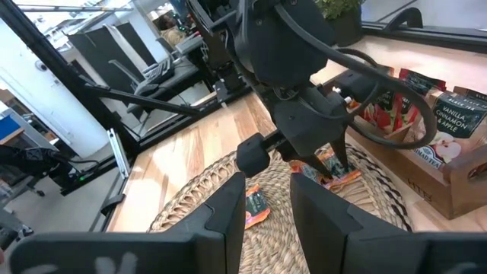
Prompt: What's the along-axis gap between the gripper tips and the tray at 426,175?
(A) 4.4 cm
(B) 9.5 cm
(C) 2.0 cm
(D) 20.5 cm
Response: B

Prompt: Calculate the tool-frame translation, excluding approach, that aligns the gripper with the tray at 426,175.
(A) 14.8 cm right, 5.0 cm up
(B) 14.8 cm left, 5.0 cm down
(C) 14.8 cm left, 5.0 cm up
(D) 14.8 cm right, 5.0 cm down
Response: D

